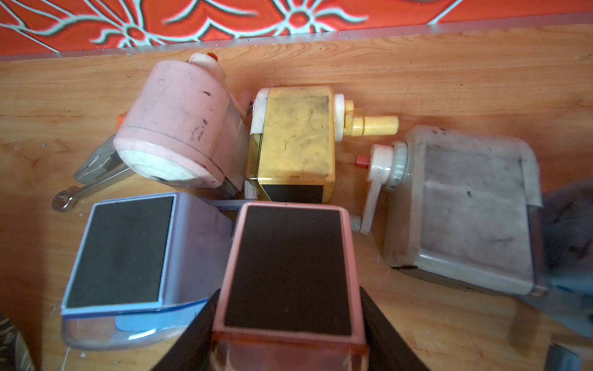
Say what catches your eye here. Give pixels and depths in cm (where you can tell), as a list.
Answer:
- blue sharpener [128,253]: 10.5 cm
- yellow sharpener [295,138]: 14.1 cm
- pink sharpener [289,250]

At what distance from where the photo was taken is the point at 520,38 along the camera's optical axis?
8.26 inches

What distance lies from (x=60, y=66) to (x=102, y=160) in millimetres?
253

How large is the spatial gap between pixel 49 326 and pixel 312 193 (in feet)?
0.778

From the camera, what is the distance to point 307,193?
0.146m

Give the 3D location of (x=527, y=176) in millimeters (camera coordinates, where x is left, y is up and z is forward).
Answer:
(-119, 2, 104)

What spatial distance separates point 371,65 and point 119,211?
25.1cm

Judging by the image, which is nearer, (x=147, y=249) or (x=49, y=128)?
(x=147, y=249)

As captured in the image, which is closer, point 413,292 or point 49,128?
point 413,292

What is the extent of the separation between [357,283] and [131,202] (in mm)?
123

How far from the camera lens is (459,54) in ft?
0.699

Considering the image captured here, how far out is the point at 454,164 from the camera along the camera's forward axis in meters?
0.111

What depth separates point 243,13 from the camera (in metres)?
0.280

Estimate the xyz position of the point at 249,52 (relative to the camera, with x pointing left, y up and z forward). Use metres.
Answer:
(0.052, 0.152, 0.261)

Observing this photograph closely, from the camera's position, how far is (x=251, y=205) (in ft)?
0.310

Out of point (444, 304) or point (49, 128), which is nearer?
point (444, 304)

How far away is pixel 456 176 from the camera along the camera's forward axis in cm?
10.9

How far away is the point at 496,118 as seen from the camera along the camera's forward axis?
0.589 feet
